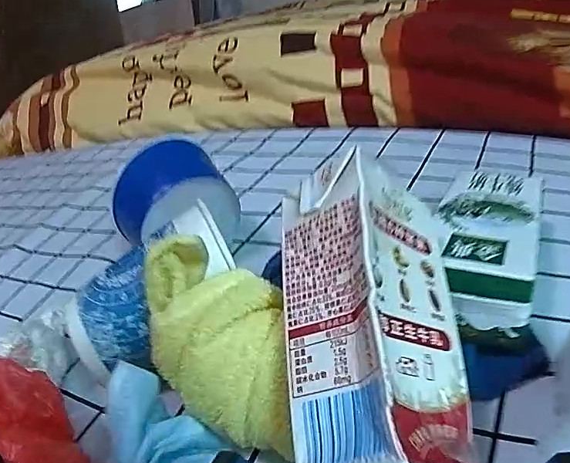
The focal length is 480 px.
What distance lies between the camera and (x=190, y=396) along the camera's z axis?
15.4cm

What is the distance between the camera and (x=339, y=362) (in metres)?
0.13

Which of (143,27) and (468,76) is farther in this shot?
(143,27)

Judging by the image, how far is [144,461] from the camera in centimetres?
14.8

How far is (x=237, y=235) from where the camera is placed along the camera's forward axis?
33.9cm

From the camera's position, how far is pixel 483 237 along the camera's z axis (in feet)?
0.64

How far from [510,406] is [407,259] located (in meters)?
0.08

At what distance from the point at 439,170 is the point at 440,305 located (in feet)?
0.80

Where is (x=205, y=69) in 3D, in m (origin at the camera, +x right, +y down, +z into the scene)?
(-0.112, -0.217, 0.600)

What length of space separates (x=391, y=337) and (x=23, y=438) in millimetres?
142

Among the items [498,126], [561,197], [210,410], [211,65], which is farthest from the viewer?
[211,65]

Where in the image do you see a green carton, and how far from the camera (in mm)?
[493,241], 190 mm

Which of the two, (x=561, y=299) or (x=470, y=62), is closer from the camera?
(x=561, y=299)

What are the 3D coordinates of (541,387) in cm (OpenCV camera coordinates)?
(10.5, 6.3, 16.7)

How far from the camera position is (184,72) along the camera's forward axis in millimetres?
621

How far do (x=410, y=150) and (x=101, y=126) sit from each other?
1.627ft

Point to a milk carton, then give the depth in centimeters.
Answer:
(365, 333), 12.7 centimeters

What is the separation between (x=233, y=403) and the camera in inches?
5.80

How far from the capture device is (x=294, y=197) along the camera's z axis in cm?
16.9
